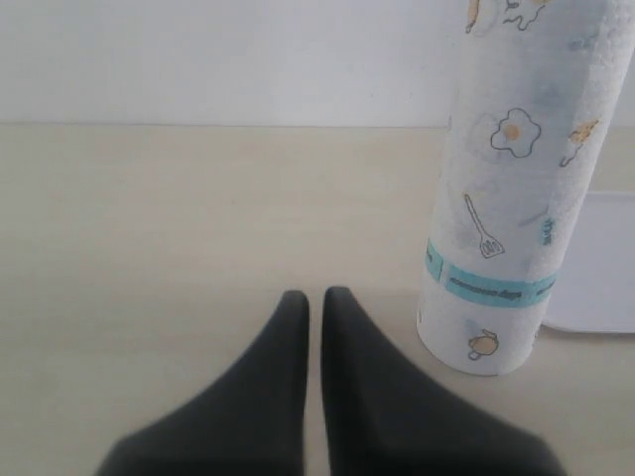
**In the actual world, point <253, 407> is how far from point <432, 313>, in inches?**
11.0 in

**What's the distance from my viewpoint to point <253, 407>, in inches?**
2.6 in

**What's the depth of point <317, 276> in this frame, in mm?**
409 mm

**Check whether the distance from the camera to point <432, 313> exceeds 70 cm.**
no

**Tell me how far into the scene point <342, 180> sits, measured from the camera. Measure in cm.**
55.2 cm

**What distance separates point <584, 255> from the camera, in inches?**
17.1 in

